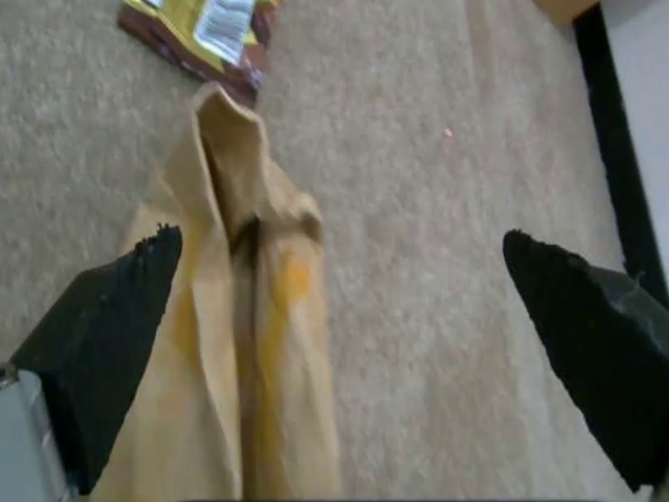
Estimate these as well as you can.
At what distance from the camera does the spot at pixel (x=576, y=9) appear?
Along the camera's viewing axis, the spot at pixel (x=576, y=9) is 69.7 cm out.
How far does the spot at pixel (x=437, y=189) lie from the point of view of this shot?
The spot at pixel (x=437, y=189) sits 37.0 cm from the camera.
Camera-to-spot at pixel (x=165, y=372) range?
From the viewpoint of this photo, the spot at pixel (x=165, y=372) is 17.5 cm away.
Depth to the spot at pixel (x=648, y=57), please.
Relative to the camera, the spot at pixel (x=648, y=57) sits at a depth of 69.2 cm.
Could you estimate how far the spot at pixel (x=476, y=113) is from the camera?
The spot at pixel (x=476, y=113) sits 44.9 cm from the camera.
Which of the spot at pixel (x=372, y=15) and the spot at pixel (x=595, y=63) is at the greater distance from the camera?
Between the spot at pixel (x=372, y=15) and the spot at pixel (x=595, y=63), the greater distance from the camera belongs to the spot at pixel (x=595, y=63).
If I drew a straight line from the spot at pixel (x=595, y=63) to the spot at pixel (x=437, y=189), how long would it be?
The distance of the spot at pixel (x=595, y=63) from the spot at pixel (x=437, y=189) is about 57.5 cm.
